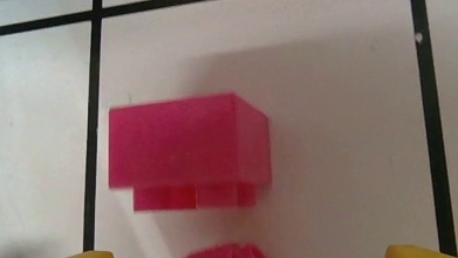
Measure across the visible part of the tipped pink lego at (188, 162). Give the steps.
Real size ≈ 2.5 cm
Opposite edges: (186, 99), (191, 209)
Apparent size = √((191 - 186)² + (209 - 99)²) = 110 px
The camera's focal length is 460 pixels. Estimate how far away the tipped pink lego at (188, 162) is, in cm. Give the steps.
Distance from the camera = focal length × real size / apparent size = 460 × 2.5 / 110 = 10.5 cm
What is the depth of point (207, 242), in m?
0.128
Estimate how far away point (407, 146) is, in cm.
11.7
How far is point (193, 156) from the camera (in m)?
0.101
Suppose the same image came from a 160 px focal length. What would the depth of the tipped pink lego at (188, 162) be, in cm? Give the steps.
Distance from the camera = focal length × real size / apparent size = 160 × 2.5 / 110 = 3.6 cm
